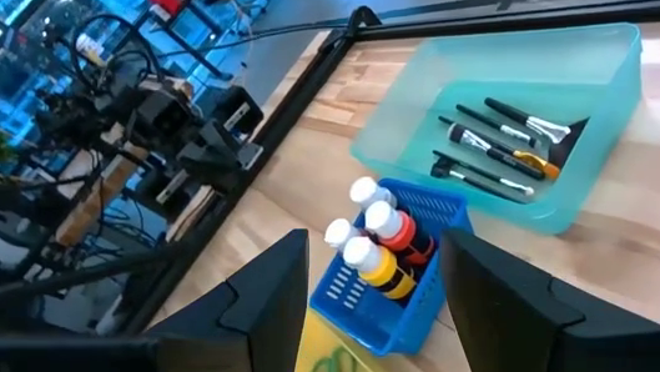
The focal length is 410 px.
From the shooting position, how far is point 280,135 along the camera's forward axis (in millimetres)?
773

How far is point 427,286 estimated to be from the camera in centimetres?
33.8

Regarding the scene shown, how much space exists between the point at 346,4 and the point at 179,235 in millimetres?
2794

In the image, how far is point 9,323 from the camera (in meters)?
0.606

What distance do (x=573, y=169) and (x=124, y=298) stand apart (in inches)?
30.99

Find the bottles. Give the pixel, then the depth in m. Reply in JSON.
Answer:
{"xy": [377, 249], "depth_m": 0.346}

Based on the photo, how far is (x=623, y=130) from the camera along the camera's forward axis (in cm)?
34.7

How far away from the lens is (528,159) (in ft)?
1.266

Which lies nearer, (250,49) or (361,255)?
(361,255)

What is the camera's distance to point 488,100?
0.458 meters

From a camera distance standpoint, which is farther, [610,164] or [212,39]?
[212,39]

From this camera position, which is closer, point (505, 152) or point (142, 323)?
point (505, 152)

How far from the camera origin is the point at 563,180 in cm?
30.1

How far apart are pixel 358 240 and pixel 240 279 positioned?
27.6 centimetres

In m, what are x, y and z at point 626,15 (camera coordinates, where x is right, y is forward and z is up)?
(0.302, 0.394, 0.173)

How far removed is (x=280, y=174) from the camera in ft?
2.334

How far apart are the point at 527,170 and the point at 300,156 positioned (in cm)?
39.9

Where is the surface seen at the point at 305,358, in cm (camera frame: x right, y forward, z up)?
(-2.7, 44.8, -19.0)
